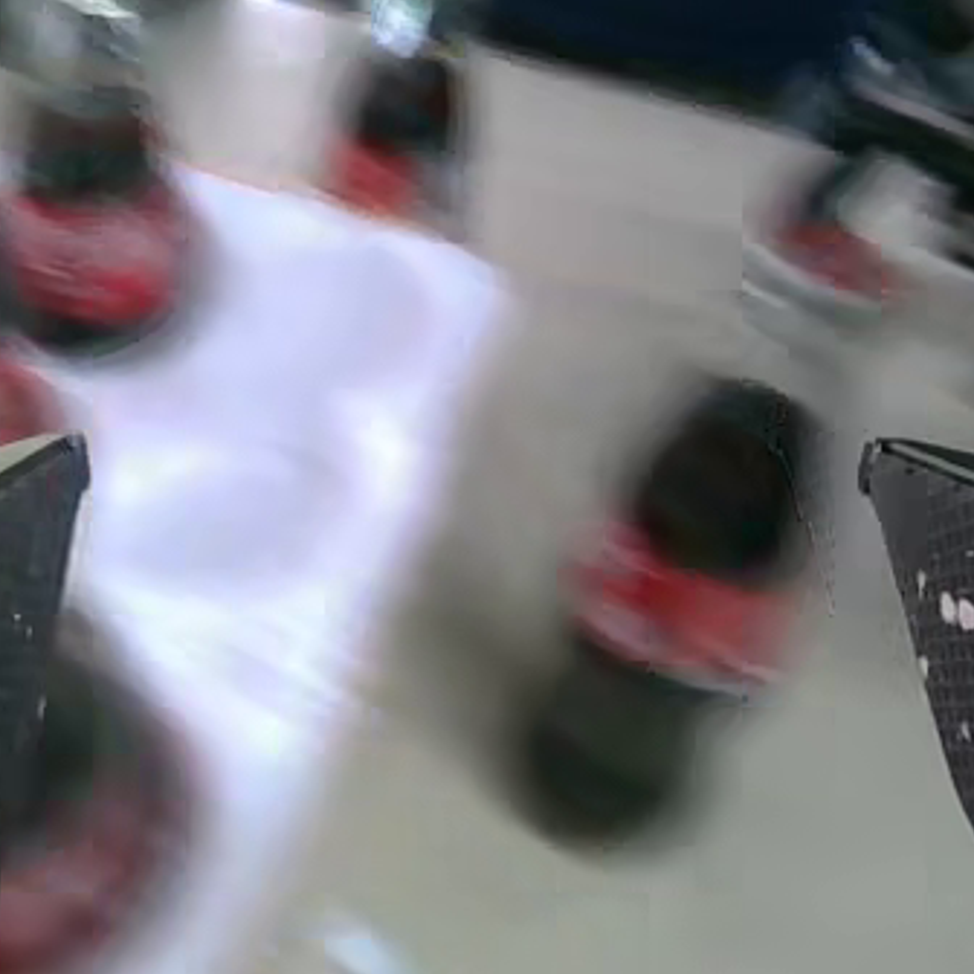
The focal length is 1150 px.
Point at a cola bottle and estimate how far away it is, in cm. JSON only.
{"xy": [682, 584], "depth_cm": 25.1}
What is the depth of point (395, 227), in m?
0.347
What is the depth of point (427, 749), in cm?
31.2
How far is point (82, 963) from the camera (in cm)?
17.1
